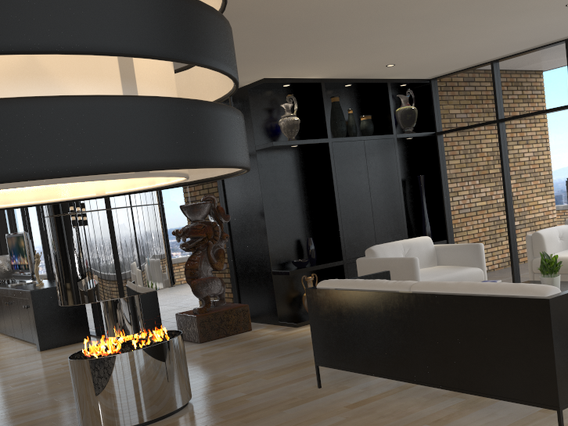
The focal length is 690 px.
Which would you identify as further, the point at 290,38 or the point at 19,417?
the point at 290,38

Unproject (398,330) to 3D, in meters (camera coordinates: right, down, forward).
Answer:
(0.71, 0.73, 4.23)

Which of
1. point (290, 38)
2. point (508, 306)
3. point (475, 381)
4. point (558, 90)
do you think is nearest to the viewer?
point (508, 306)

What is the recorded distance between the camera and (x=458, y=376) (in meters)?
3.87

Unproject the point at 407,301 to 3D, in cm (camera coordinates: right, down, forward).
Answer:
(75, 54, 414)

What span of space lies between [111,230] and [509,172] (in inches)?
209

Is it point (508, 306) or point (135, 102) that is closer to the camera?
point (135, 102)

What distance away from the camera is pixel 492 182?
8.43 m

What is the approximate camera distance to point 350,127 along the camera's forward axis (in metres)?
8.41

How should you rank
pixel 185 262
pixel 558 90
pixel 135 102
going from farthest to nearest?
pixel 185 262, pixel 558 90, pixel 135 102

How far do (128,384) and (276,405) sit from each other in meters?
1.01

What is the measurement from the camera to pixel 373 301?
14.4 feet

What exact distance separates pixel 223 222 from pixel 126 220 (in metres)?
3.27

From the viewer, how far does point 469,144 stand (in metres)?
8.67

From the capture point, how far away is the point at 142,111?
61 cm

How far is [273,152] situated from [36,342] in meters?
3.67

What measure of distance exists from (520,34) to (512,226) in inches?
93.7

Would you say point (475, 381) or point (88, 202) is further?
point (88, 202)

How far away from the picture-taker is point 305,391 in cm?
497

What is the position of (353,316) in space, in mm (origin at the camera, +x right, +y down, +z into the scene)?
(464, 692, 4577)

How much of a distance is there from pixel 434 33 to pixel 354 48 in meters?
0.74

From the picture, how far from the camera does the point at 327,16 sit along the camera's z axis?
5.36 meters

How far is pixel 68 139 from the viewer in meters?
0.57
